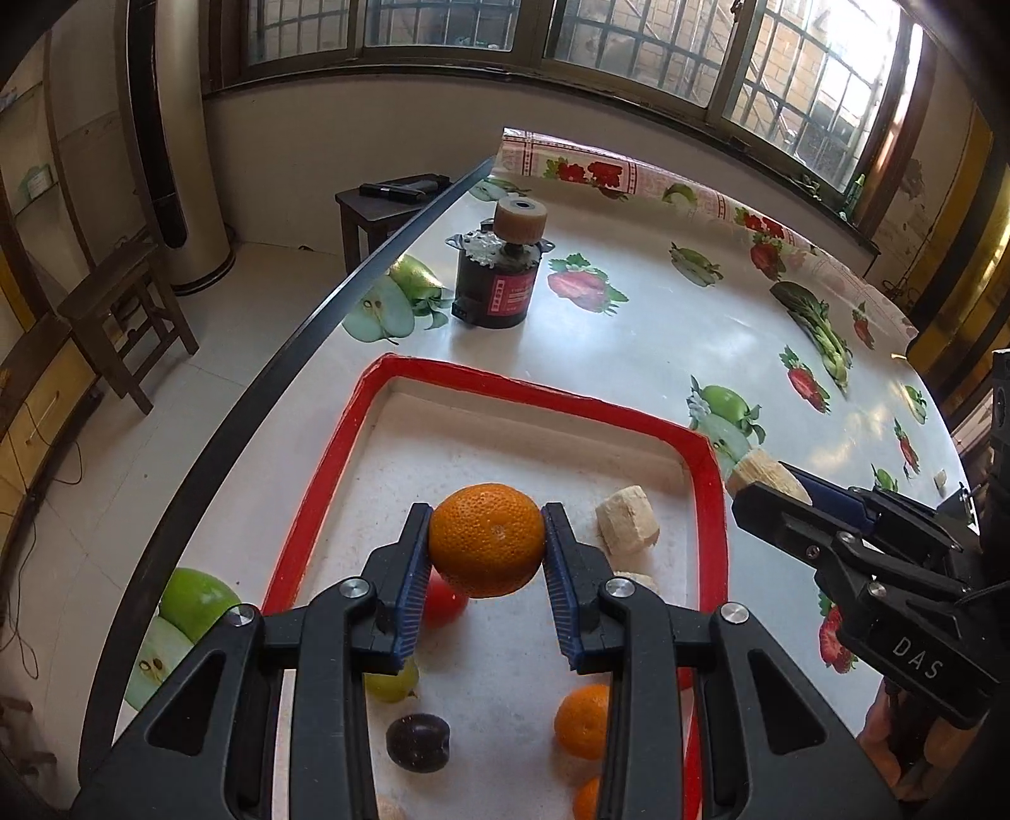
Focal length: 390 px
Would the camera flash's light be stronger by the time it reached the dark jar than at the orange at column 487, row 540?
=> no
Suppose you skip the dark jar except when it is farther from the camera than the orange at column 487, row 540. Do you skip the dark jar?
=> no
